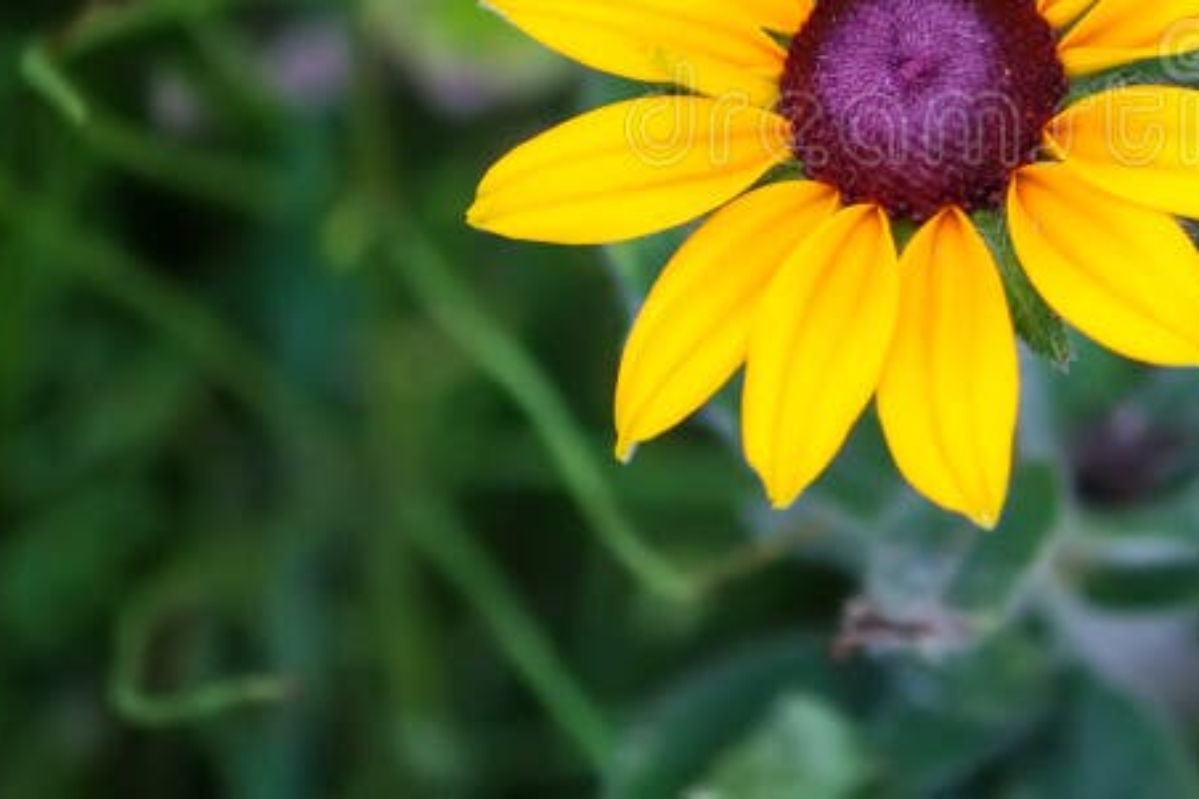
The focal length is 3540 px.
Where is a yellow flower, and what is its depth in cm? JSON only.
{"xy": [905, 75], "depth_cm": 23.0}
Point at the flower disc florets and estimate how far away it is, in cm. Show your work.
Pixel: (921, 83)
Endpoints: (794, 134), (1054, 33)
Span in the image = √((1054 - 794)² + (134 - 33)²) = 279 px
Physical span ≈ 1.8 cm
Depth = focal length · physical span / span in the image = 3540 · 1.8 / 279 = 22.8 cm
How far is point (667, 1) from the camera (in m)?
0.23
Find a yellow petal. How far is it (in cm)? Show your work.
Pixel: (630, 171)
Endpoints: (468, 211), (789, 128)
Span in the image = √((789 - 468)² + (211 - 128)²) = 332 px
Physical span ≈ 2.1 cm
Depth = focal length · physical span / span in the image = 3540 · 2.1 / 332 = 22.4 cm
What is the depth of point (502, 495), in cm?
33.0
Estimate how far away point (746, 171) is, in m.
0.23
